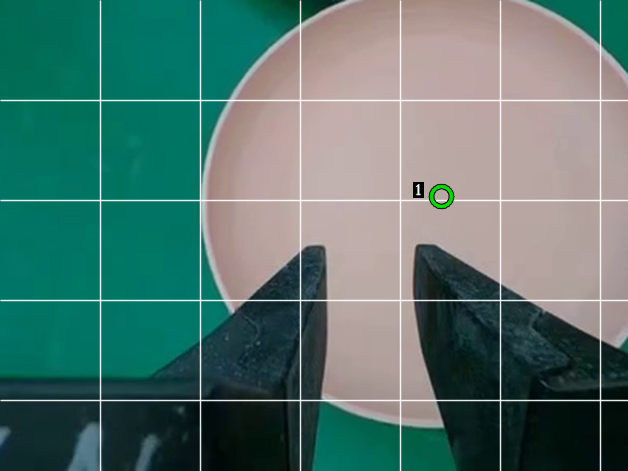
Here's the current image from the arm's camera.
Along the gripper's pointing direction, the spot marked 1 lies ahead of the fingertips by 13.4 centimeters.
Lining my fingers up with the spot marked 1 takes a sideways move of 4.5 centimeters right.
